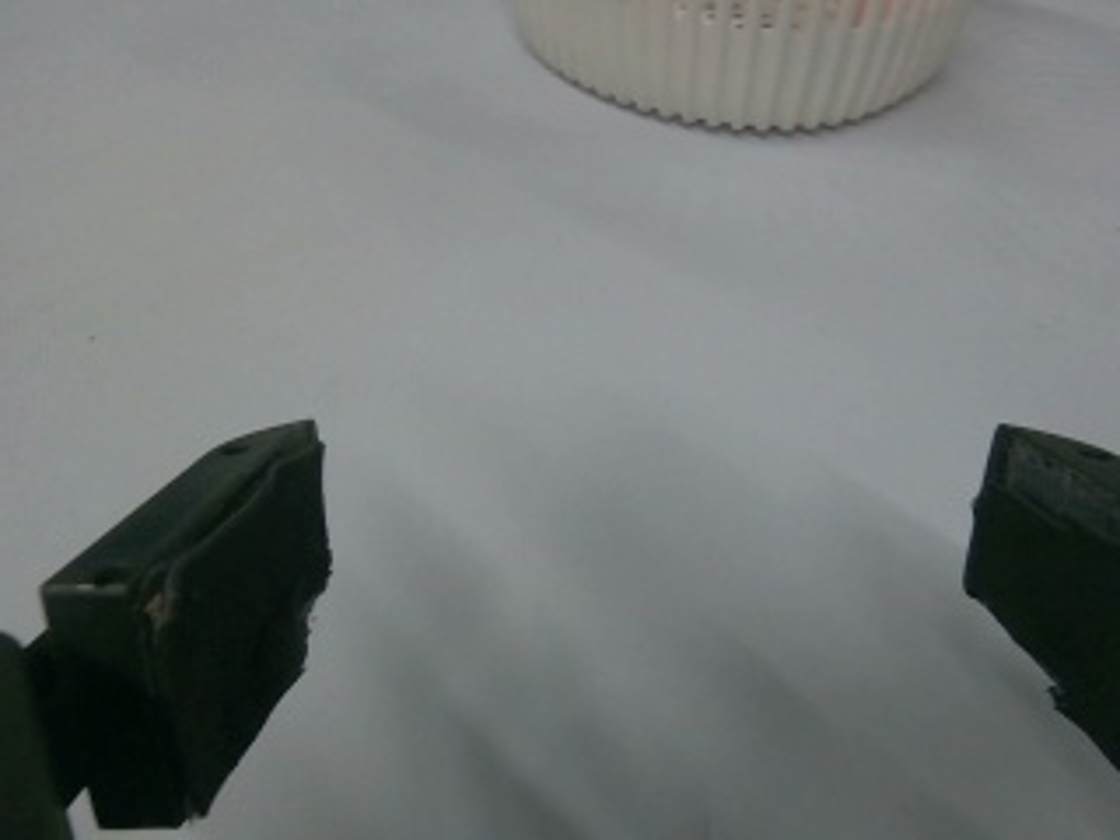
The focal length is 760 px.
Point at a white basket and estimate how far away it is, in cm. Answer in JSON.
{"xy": [764, 64], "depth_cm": 20.7}
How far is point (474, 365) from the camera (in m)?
0.17
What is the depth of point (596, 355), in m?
0.17
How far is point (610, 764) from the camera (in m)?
0.12
